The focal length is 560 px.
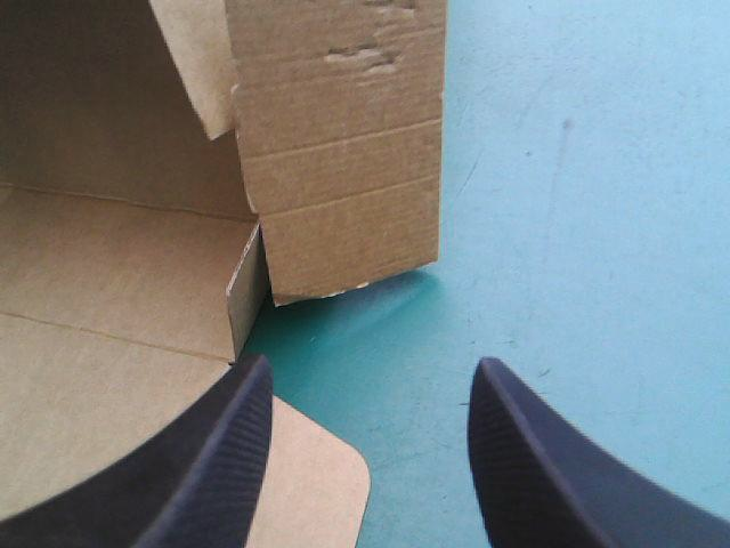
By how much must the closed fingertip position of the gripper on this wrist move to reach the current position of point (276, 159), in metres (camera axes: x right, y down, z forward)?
(-0.040, -0.072, 0.130)

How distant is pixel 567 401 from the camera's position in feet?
0.935

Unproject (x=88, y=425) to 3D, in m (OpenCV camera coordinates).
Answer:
(-0.151, 0.098, 0.313)

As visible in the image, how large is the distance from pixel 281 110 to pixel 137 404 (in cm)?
18.8

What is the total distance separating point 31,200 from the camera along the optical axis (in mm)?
425

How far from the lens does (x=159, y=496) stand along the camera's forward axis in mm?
69

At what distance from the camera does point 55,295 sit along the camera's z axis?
0.369 m

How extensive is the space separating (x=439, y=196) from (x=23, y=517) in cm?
25.3

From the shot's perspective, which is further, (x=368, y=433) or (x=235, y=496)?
(x=368, y=433)

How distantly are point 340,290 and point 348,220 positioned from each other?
4.5 cm

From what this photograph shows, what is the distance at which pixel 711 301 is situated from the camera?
0.303 m

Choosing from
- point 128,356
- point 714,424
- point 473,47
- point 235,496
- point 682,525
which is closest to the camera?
point 682,525

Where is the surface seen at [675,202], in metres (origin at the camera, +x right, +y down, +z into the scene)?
(0.188, -0.027, 0.342)

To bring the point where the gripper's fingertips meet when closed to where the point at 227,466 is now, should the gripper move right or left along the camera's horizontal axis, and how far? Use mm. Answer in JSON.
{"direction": "left", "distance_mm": 23}

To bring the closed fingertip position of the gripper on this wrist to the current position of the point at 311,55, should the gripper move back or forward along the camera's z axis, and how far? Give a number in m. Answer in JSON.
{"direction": "forward", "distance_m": 0.111}

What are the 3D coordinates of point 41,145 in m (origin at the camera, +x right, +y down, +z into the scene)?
(-0.216, -0.068, 0.381)

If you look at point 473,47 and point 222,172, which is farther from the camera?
point 473,47

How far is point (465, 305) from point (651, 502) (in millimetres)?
255

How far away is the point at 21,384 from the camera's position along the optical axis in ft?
1.095

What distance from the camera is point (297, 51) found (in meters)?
0.230

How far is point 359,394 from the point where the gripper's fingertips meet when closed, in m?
0.186

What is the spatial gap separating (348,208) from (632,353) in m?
0.165

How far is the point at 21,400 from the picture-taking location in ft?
1.076

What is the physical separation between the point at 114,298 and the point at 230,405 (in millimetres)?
299

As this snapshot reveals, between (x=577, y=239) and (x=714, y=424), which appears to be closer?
(x=714, y=424)

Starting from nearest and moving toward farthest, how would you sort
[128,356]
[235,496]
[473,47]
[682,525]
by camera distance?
1. [682,525]
2. [235,496]
3. [128,356]
4. [473,47]

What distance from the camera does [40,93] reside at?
34.3 centimetres
